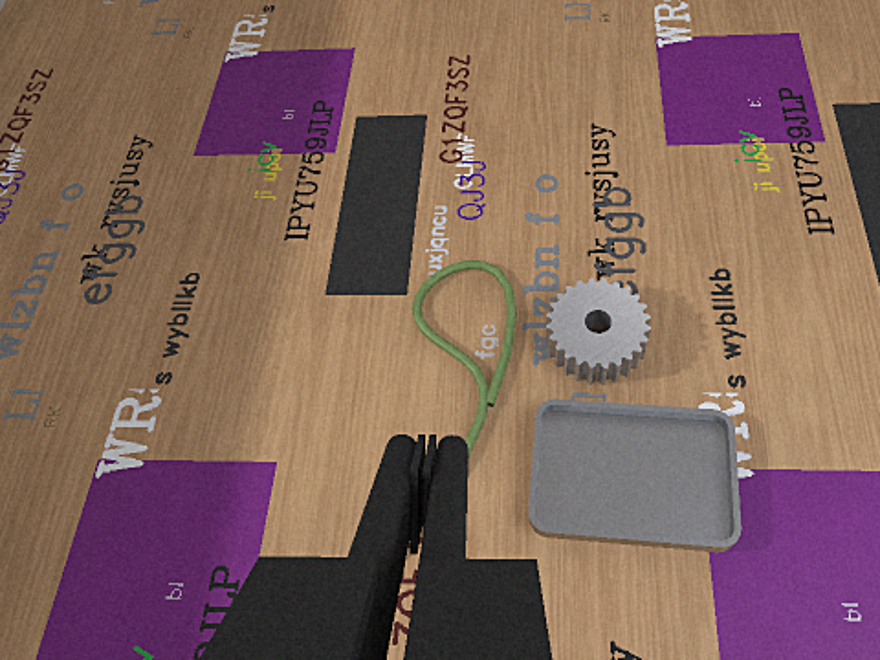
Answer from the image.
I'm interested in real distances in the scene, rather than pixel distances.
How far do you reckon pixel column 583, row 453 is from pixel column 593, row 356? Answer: 5 centimeters
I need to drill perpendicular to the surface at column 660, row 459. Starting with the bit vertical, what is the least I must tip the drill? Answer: 0 degrees
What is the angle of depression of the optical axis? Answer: 60 degrees
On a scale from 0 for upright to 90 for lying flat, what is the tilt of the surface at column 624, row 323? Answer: 90 degrees
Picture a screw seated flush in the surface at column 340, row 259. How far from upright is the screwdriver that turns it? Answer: 0 degrees
